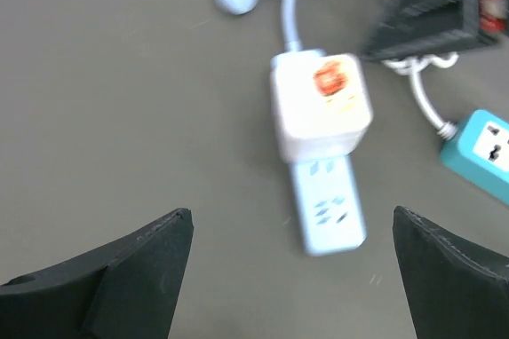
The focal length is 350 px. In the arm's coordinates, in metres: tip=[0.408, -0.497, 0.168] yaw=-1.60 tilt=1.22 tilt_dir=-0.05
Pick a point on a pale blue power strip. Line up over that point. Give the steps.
Pale blue power strip: at (494, 155)
Going straight down, the gripper lands at: (284, 254)
Error right in the picture: about 0.172 m
Error up in the picture: about 0.077 m
Picture right, in the arm's axes = (cos(yaw), sin(yaw)) = (cos(-1.60), sin(-1.60)) = (-0.029, -1.000)
Picture up, in the arm's axes = (-sin(yaw), cos(yaw)) = (1.000, -0.029)
Move = error right * picture right + error up * picture up = 0.172 * (-0.029, -1.000) + 0.077 * (1.000, -0.029) = (0.072, -0.174) m
Goal = tip + move = (0.408, -0.497) + (0.072, -0.174) = (0.480, -0.671) m
Length of the move = sqrt(0.072^2 + (-0.174)^2) = 0.188 m
Already lined up (within 0.02 m)? 0.188 >= 0.02, so no
